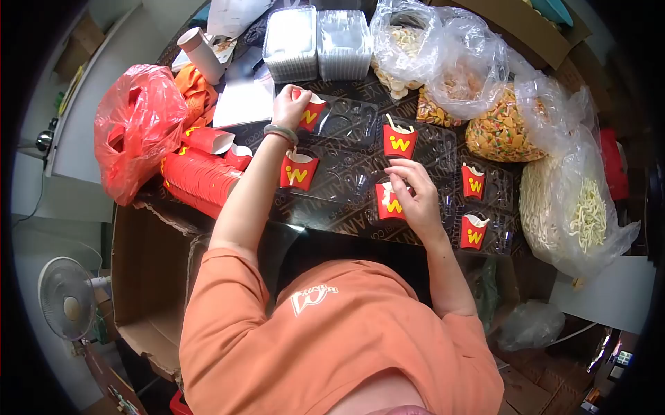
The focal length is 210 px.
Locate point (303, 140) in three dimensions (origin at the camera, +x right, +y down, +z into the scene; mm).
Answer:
(-79, -165, 463)

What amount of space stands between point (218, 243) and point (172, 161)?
29.7cm

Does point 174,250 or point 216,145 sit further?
point 174,250

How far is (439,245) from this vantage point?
31.3 centimetres

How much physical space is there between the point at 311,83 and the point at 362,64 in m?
0.143

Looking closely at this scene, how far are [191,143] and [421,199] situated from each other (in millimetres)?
519

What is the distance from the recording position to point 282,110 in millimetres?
345

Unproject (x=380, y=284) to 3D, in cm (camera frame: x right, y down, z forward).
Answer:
(7.6, 12.9, 36.0)

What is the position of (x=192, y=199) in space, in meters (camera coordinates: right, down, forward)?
(-0.346, -0.029, 0.418)

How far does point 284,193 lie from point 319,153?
118mm

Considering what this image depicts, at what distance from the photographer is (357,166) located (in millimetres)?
453

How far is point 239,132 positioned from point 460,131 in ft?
1.892

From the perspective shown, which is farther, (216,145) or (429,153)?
(429,153)

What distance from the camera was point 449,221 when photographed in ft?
1.487

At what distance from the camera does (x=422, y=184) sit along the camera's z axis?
0.302m

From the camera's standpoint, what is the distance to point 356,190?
1.472 feet

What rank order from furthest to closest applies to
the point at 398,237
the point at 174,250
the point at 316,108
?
1. the point at 174,250
2. the point at 398,237
3. the point at 316,108

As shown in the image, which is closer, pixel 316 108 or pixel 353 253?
pixel 316 108

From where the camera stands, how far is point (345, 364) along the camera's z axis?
17.0 cm

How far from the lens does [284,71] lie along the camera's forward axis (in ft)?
1.381

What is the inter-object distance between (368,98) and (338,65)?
0.374ft

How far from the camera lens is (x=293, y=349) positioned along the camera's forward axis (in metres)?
0.168

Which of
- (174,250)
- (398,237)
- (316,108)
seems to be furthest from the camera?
(174,250)
